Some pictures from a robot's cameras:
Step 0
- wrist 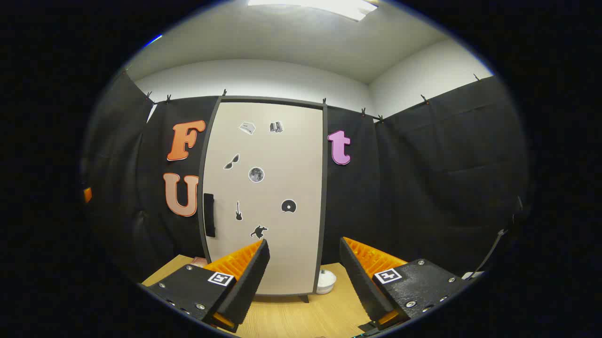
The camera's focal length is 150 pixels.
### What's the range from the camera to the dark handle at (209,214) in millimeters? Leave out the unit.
367

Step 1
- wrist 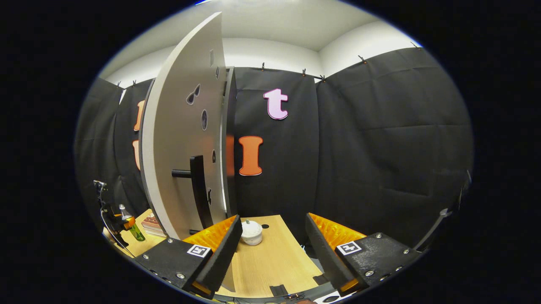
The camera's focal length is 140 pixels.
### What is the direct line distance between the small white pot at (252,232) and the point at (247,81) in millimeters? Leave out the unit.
406

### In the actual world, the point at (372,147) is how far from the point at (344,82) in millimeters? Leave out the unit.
214

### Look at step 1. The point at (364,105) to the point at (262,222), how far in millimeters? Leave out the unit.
416

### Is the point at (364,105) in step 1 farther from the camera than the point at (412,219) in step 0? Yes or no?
No.

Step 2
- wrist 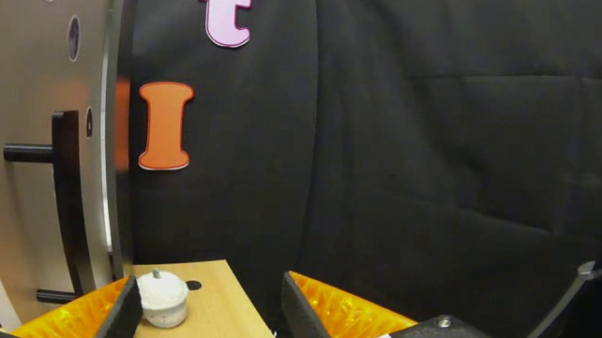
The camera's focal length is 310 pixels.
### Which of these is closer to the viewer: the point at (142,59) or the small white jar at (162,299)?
small white jar at (162,299)

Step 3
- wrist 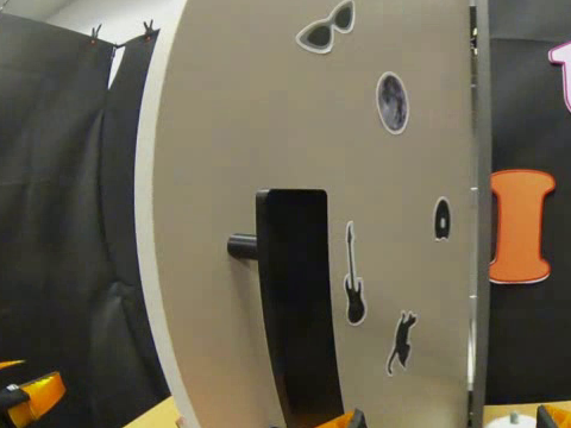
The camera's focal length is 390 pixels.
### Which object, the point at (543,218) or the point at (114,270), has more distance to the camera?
point at (114,270)

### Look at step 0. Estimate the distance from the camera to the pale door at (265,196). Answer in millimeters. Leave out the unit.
439

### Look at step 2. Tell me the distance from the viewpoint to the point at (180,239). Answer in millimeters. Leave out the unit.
351

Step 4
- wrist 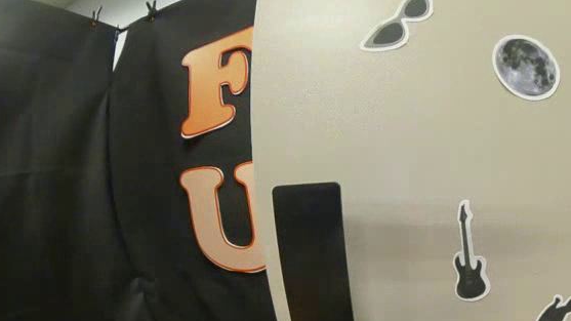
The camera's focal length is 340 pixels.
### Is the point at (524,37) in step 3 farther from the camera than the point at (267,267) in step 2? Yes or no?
No.

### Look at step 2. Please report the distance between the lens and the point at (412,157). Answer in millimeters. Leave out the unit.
315

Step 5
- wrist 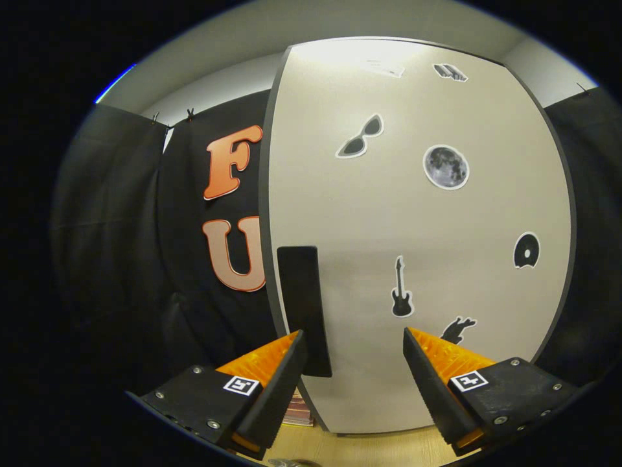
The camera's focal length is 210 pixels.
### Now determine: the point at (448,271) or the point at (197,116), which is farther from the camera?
point at (197,116)

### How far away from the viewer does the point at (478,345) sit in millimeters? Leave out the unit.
130

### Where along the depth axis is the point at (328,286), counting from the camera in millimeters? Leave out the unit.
160

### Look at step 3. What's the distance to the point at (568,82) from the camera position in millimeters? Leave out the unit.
251

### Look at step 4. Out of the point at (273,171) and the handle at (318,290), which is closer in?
handle at (318,290)

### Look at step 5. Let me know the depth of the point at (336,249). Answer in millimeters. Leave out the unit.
159

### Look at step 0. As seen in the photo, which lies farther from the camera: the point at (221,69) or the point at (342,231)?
point at (221,69)

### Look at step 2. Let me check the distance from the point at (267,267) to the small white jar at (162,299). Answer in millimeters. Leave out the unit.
243

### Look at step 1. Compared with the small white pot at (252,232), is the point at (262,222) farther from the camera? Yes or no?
Yes.

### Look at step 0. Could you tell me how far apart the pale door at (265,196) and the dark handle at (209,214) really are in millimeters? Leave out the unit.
187

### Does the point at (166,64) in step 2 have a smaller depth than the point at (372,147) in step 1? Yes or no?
No.

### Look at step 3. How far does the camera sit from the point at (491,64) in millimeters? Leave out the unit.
281

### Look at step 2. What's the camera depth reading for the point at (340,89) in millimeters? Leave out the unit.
381

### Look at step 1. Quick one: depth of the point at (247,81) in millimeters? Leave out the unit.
322

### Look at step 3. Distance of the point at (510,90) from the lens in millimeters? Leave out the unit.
275

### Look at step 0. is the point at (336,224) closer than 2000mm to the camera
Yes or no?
Yes.

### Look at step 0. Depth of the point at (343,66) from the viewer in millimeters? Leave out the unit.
1676

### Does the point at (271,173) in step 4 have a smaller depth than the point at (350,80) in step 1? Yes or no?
Yes.

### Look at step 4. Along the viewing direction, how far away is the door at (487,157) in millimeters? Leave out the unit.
133

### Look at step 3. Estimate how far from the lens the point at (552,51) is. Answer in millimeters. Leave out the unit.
257

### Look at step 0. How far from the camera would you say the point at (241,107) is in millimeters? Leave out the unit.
451

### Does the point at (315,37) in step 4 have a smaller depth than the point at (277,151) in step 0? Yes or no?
Yes.

